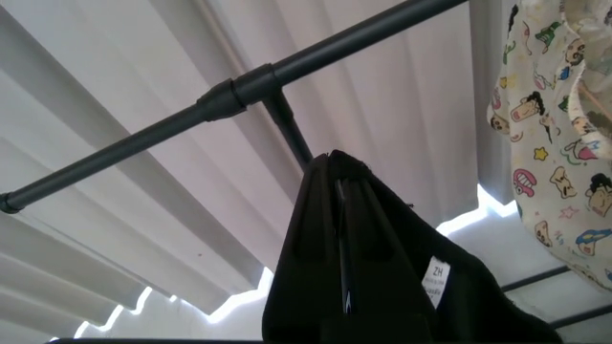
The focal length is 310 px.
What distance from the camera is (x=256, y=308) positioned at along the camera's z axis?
1374 millimetres

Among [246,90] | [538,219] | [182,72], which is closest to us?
[246,90]

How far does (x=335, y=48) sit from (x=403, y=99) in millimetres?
779

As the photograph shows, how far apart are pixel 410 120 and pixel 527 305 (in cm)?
73.6

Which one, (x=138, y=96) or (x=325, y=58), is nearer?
(x=325, y=58)

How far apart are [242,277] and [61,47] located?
42.98 inches

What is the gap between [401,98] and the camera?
1010mm

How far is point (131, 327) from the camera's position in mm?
1544

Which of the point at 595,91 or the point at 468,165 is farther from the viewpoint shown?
the point at 468,165

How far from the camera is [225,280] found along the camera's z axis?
1469mm

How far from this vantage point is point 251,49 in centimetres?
77.0

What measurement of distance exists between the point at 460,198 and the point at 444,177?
0.408 ft

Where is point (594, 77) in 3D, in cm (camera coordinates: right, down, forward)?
(36.5, -11.9, 39.1)

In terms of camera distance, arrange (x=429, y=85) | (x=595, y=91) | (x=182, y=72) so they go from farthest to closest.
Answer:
1. (x=429, y=85)
2. (x=182, y=72)
3. (x=595, y=91)

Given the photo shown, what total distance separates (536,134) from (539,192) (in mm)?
110

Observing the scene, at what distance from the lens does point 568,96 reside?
1.379ft

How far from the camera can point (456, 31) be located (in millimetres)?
834

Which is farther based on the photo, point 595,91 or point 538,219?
point 538,219

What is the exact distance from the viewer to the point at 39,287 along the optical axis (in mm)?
1449

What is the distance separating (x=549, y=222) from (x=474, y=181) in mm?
844

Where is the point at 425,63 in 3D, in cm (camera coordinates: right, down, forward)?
(35.8, -32.4, 92.6)

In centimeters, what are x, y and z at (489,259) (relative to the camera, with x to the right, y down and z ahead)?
(69.8, 33.0, 117.2)

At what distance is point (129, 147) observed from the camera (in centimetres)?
33.0
